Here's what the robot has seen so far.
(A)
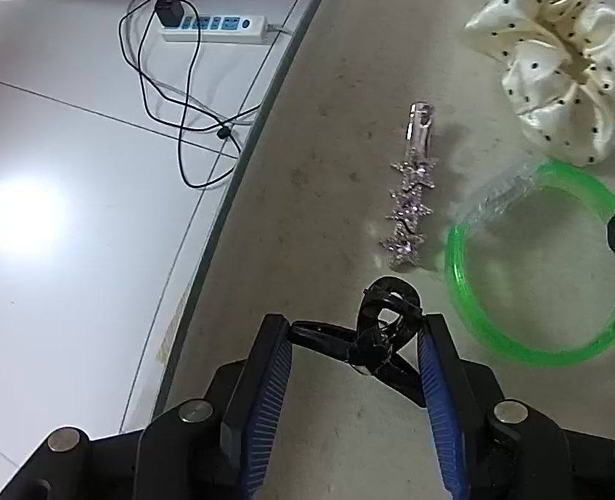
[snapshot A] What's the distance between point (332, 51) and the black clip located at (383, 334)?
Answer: ~12.5 cm
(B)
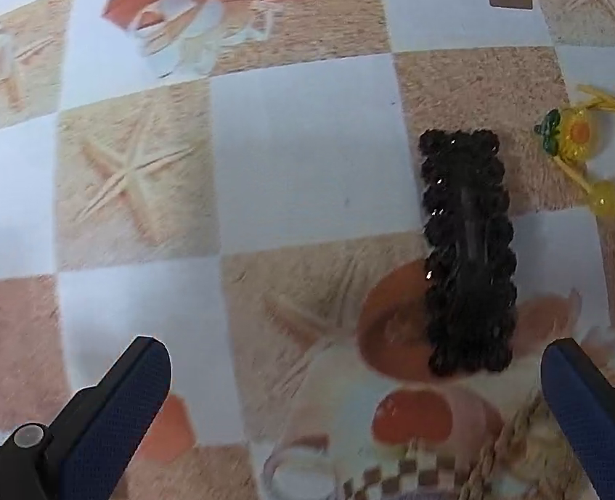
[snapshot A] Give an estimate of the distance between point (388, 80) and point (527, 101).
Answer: ~5.8 cm
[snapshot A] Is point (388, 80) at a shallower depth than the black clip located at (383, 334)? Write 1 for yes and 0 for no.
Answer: 0
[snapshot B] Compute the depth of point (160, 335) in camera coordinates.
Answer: ~14.5 cm
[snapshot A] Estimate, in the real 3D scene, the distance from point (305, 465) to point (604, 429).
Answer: ~12.1 cm
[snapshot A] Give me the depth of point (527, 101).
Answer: ~15.2 cm
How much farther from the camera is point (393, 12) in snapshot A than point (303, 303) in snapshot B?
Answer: 3.8 cm
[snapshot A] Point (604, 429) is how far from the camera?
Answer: ~14.4 cm
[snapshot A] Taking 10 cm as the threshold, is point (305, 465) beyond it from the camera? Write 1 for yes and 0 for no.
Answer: 1
